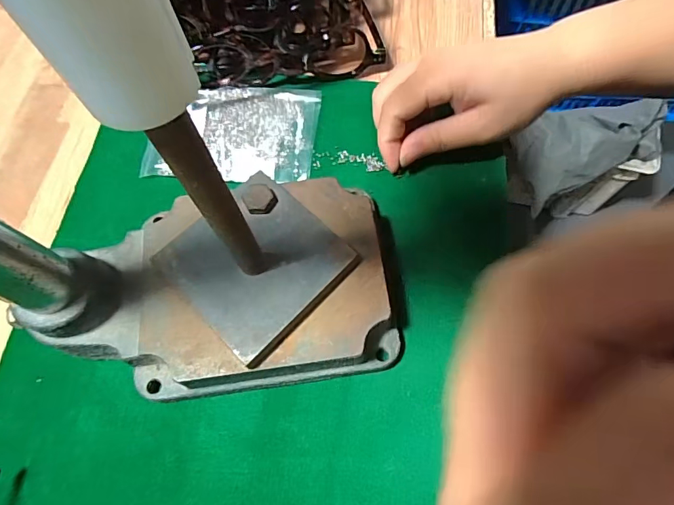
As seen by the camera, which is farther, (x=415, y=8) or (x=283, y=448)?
(x=415, y=8)

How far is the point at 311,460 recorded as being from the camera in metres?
0.227

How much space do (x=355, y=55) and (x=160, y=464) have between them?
1.017ft

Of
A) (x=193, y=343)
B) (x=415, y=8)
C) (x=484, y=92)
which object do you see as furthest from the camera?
(x=415, y=8)

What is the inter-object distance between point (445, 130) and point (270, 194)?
11.7cm

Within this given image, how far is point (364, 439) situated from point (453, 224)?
0.142 meters

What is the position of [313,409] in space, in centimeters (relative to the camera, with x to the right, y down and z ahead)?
(-1.3, 8.7, 23.8)

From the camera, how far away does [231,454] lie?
0.763 ft

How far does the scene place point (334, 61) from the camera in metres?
0.343

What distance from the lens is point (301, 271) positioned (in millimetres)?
227

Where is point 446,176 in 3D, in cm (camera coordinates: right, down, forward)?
(7.4, -5.1, 29.0)

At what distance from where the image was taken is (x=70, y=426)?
24.2 centimetres

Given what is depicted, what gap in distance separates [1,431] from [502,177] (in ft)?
1.087

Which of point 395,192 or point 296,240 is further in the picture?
point 395,192

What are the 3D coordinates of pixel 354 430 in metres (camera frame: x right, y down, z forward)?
(0.010, 0.096, 0.233)

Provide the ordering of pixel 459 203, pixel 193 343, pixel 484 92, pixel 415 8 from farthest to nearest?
pixel 415 8
pixel 459 203
pixel 484 92
pixel 193 343

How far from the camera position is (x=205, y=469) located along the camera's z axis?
23.0 cm

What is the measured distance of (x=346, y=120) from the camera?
1.029 feet

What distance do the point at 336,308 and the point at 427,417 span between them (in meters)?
0.078

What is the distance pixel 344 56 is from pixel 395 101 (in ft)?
0.357

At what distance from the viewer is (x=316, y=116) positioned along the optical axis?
31.5 cm

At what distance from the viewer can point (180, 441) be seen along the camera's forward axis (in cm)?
23.5
